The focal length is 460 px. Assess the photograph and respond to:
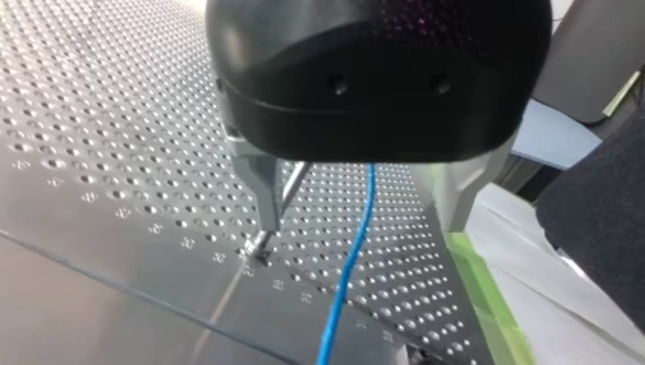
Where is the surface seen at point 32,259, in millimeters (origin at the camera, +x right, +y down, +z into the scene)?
(-134, 28, 211)

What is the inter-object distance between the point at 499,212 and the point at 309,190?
0.47m

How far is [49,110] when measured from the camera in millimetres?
319

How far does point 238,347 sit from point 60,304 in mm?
82

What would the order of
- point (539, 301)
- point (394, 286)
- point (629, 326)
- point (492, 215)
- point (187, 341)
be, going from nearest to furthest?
point (187, 341) < point (394, 286) < point (539, 301) < point (629, 326) < point (492, 215)

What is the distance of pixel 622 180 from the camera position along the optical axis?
0.80m

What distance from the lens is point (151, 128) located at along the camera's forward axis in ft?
1.22

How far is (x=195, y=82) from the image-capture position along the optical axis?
511 millimetres

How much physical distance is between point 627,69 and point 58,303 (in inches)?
53.75

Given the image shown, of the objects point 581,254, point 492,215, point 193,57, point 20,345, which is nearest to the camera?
point 20,345

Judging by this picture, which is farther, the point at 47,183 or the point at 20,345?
the point at 47,183

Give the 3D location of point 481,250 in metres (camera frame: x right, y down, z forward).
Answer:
(0.180, 0.062, 0.542)

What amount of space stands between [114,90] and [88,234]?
0.20 m

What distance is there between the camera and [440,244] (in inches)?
19.08

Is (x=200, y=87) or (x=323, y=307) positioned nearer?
(x=323, y=307)

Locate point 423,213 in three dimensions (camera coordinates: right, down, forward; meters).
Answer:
(0.112, 0.019, 0.538)

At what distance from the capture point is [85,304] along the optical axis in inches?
8.08

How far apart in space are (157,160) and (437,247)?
282 mm

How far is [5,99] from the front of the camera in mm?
305

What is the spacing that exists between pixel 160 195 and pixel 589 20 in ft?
3.98

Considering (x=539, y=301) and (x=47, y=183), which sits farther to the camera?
(x=539, y=301)

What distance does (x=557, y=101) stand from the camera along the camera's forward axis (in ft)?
4.16

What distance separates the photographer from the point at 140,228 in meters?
0.27
